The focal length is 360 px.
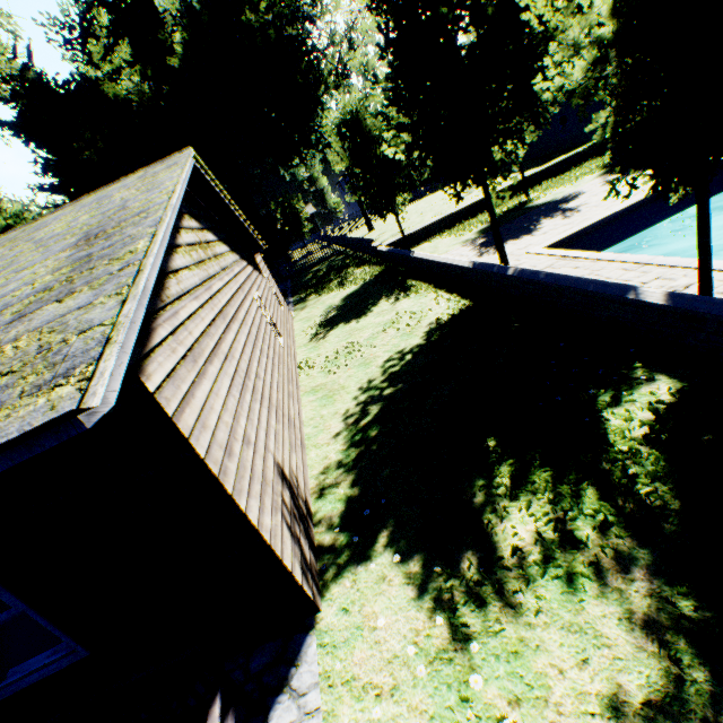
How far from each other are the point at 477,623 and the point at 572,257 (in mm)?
9423

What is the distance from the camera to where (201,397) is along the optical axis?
12.1 feet

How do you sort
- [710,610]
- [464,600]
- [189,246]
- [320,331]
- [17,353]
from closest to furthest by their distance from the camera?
1. [17,353]
2. [710,610]
3. [464,600]
4. [189,246]
5. [320,331]

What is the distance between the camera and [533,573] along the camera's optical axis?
11.4 ft

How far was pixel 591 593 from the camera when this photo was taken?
315cm

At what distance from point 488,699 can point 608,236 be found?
13148 mm

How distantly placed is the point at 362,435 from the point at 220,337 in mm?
3024

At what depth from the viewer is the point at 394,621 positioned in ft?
11.9

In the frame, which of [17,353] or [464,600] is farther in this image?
[464,600]

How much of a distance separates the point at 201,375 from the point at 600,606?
14.1ft

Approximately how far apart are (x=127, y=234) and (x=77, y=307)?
1.33 metres

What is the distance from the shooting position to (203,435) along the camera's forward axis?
3.35 m

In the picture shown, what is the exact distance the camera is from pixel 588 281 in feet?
20.7

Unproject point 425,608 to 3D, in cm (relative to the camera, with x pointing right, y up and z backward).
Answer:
(64, -247, -361)

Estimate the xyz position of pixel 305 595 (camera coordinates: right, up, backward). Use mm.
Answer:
(-606, -2539, -3916)

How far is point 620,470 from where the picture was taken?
155 inches

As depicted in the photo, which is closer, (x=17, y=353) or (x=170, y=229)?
(x=17, y=353)

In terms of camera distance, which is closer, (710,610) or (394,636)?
(710,610)

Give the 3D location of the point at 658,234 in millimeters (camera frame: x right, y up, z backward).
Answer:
(9882, 4235, -12047)

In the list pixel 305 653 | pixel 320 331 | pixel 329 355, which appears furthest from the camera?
pixel 320 331

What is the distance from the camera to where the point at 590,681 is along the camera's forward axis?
8.82ft

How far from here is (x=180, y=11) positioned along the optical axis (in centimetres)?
2553

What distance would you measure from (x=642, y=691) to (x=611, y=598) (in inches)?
24.8
